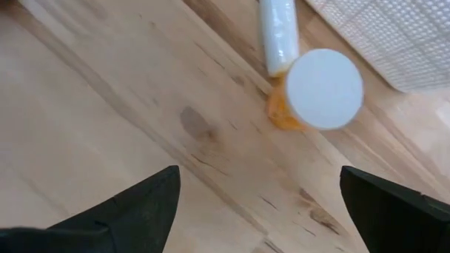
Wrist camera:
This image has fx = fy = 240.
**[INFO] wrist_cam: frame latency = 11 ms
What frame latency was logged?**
The logged frame latency was 11 ms.

**For alignment with the white cap at (317,93), what lateral step should the arm take? I need it in metres.**
0.031 m right

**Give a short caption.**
A robot gripper hovers over a wooden surface with a few small items on it.

**I need the distance between the fingertips and the white tube at (276,33). I need it in metres.**
About 0.118 m

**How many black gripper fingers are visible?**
There are two black gripper fingers.

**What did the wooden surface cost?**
Can't tell from the photo.

